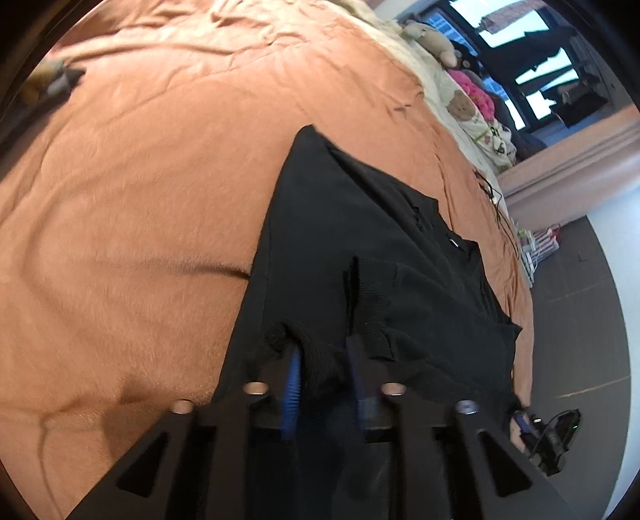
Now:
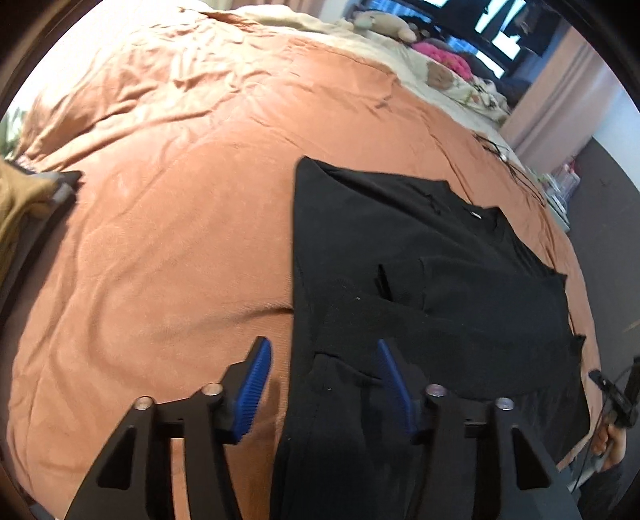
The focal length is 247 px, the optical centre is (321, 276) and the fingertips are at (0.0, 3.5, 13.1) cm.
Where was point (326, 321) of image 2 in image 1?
[282, 298]
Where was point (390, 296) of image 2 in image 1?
[356, 291]
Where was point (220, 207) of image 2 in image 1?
[207, 146]
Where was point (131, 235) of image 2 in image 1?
[105, 147]
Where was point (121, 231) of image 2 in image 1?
[97, 140]
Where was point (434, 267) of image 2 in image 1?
[405, 277]
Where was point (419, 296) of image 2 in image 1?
[384, 301]
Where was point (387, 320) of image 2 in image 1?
[347, 315]
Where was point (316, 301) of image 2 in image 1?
[279, 272]
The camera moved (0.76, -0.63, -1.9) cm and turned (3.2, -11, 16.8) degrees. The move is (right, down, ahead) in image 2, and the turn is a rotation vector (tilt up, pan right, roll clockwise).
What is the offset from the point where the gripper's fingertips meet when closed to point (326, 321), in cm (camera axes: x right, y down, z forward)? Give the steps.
In image 1: (282, 298)
Lens distortion: small
With the camera's turn undone = (282, 298) rotated by (-3.2, 11, -16.8) degrees = (339, 315)
Shift in x = 339 - 326 = 13 px
Pixels from centre = 339 - 321 = 18 px
Depth = (focal length * move right - pixels from centre * move ahead) / shift = (247 * 0.76 - 18 * (-1.9)) / 13 = (187.72 - (-34.2)) / 13 = 221.92 / 13 = 17.1 cm
Right of the camera = (x - centre x) * depth / focal length = (326 - 321) * 17.1 / 247 = 0.3 cm
Down from the camera = (y - centre y) * depth / focal length = (321 - 276) * 17.1 / 247 = 3.1 cm
From the fingertips = (right, down, depth) - fingertips = (0.3, 3.1, 17.1) - (0.0, 3.5, 13.1) = (0.3, -0.4, 4.0) cm
Would the fingertips close on that exact spot? no
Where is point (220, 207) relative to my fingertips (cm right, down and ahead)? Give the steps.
In image 1: (207, 146)
Lens distortion: too large to triangulate
Depth ≈ 20.3 cm
Right of the camera ≈ -9.1 cm
Down from the camera ≈ -6.2 cm
From the fingertips = (right, down, depth) - fingertips = (-9.1, -6.2, 20.3) - (0.0, 3.5, 13.1) = (-9.1, -9.7, 7.2) cm
Would the fingertips close on that exact spot? no
